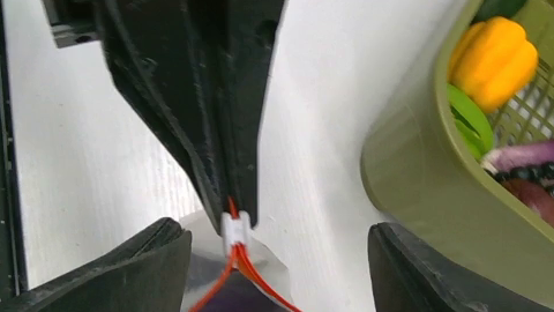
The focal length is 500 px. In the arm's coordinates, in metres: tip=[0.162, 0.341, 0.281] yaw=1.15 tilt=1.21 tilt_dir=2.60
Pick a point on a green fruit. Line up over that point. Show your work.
Green fruit: at (474, 128)
Spot straight below the gripper: (250, 243)
Gap right in the image ≈ 0.245 m
Gap up in the image ≈ 0.143 m
Image right, in the arm's axes = (cos(yaw), sin(yaw)) = (cos(1.15), sin(1.15)) = (0.408, 0.913)
Image up, in the arm's axes = (-sin(yaw), cos(yaw)) = (-0.913, 0.408)
Move = gap right × image right + gap up × image up = 0.245 × (0.408, 0.913) + 0.143 × (-0.913, 0.408) = (-0.031, 0.282) m
Target = tip + move = (0.162, 0.341) + (-0.031, 0.282) = (0.131, 0.623) m
Distance to move = √((-0.031)² + 0.282²) = 0.284 m
Lined up to begin with (within 0.02 m)? 0.284 ≥ 0.02, so no
